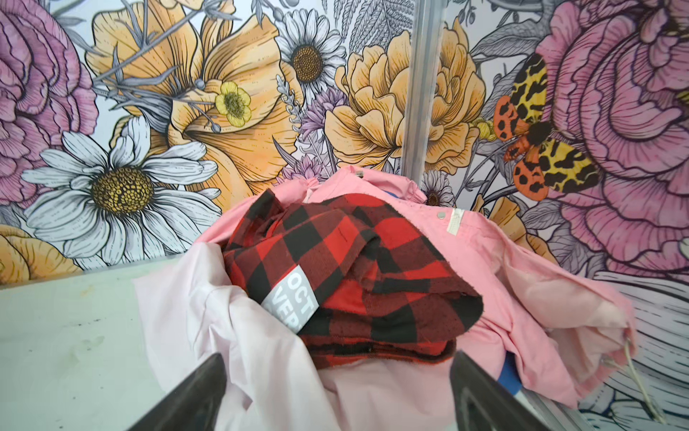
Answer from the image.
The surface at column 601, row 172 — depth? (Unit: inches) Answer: 9.0 in.
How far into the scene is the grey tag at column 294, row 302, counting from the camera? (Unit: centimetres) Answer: 23.2 cm.
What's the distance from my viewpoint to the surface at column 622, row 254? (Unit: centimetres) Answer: 22.3 cm.
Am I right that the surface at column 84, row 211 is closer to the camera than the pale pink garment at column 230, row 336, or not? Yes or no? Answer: No.
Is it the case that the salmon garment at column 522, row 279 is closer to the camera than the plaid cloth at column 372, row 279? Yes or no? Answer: No.
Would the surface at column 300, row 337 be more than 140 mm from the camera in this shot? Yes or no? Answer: Yes.
